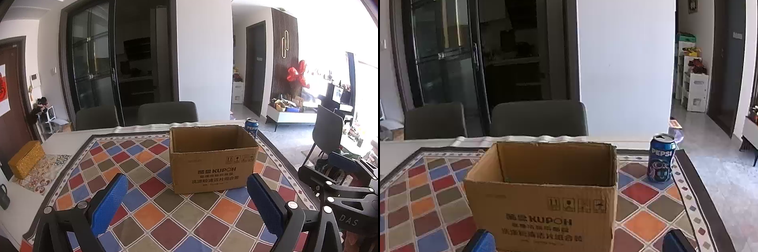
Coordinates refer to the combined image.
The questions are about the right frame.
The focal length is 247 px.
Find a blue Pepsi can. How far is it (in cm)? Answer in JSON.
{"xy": [662, 158], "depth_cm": 54.2}
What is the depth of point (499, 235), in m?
0.382
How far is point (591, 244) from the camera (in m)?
0.365
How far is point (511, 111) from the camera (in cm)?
87.7
